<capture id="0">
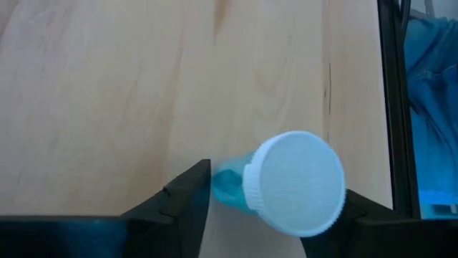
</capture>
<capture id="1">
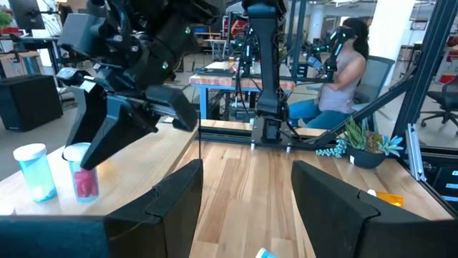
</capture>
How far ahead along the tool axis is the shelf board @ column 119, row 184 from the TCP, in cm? 15.7 cm
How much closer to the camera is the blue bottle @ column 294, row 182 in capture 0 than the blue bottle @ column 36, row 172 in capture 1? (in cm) 18.2 cm
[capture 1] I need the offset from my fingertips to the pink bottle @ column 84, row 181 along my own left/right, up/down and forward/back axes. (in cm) left: 16.5 cm, then down: 7.8 cm, then forward: 11.3 cm
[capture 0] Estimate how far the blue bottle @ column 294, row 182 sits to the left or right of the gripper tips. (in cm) right: 0.7 cm
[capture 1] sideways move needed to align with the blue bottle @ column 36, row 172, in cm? left: 21.6 cm
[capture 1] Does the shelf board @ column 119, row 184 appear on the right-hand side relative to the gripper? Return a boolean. false
